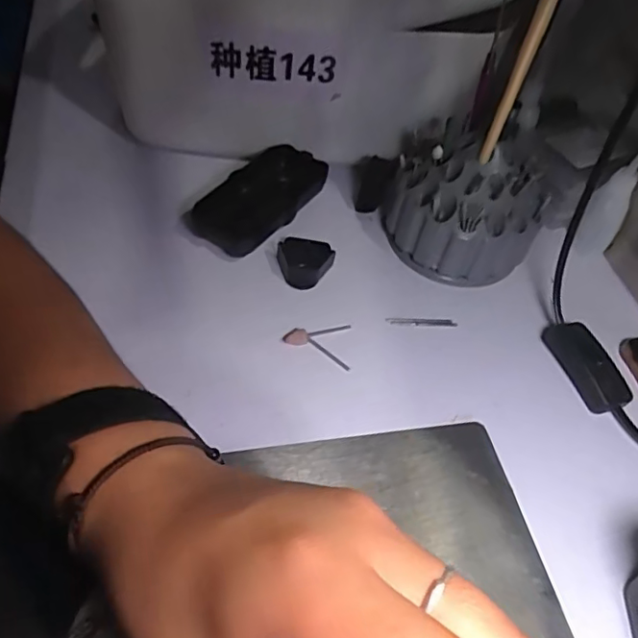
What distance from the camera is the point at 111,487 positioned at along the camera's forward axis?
190mm

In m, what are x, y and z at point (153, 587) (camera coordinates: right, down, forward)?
(-0.049, 0.079, 0.160)

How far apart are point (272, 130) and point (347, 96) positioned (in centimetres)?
6.2

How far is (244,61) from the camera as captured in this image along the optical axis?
38.8 centimetres

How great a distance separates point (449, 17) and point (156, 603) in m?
0.380

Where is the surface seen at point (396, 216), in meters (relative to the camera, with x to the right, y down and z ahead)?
(0.053, -0.071, 0.402)

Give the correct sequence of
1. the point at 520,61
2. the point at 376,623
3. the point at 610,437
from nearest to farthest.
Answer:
the point at 376,623
the point at 520,61
the point at 610,437

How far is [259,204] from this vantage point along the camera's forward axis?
16.75 inches

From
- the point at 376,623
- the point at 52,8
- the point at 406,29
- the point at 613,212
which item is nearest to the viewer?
the point at 376,623

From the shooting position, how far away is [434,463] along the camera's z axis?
31.2 centimetres

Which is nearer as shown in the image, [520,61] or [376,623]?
[376,623]

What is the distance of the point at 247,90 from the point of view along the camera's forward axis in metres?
0.409

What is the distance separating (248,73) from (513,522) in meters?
0.331

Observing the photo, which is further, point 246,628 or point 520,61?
point 520,61

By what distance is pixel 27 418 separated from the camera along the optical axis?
0.218m

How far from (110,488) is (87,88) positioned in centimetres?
41.7

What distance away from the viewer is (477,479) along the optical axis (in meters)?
0.309

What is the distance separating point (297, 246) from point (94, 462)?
0.229 meters

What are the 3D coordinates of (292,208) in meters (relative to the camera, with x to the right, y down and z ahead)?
(-0.020, -0.080, 0.414)

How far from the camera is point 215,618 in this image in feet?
0.473

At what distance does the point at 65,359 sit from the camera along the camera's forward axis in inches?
9.04

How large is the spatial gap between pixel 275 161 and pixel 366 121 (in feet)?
0.243

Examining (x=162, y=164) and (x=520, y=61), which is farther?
(x=162, y=164)
